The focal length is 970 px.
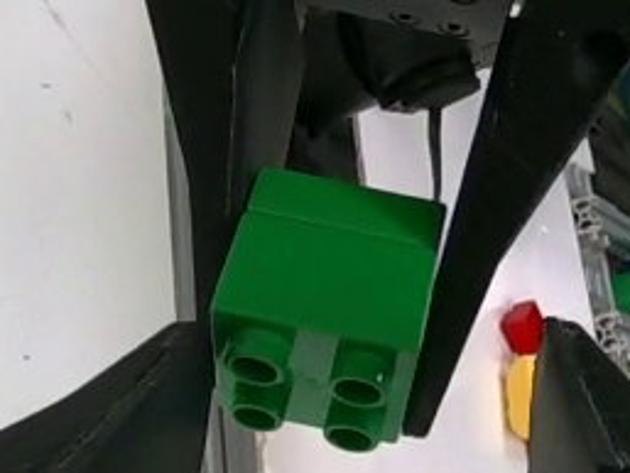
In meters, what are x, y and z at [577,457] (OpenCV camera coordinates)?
(0.027, 0.023, 0.098)

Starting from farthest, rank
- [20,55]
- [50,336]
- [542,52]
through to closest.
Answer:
[20,55] → [50,336] → [542,52]

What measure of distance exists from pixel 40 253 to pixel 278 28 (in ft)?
0.868

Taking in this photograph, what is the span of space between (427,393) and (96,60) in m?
0.337

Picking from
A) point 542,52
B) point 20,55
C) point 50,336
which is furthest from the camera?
point 20,55

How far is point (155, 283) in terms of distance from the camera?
450 millimetres

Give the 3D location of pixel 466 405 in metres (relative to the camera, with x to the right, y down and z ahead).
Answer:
(0.104, 0.116, 0.654)

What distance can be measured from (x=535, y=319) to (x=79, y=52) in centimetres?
42.3

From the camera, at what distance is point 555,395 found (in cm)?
12.0

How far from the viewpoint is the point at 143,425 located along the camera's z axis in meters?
0.111

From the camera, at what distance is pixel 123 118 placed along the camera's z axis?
46.3 centimetres

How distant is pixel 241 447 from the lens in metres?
0.462

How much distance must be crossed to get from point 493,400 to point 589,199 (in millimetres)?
331

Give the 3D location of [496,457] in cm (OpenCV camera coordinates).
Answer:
(12.7, 15.4, 66.7)

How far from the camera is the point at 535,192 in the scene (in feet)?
0.466

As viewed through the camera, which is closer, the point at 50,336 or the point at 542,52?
the point at 542,52

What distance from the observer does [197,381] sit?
13.9 centimetres

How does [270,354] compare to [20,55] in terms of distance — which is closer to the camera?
[270,354]

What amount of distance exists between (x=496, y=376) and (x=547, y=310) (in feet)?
0.424

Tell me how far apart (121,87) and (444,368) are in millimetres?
340

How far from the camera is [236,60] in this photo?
0.141 m

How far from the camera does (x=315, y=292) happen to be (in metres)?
0.144
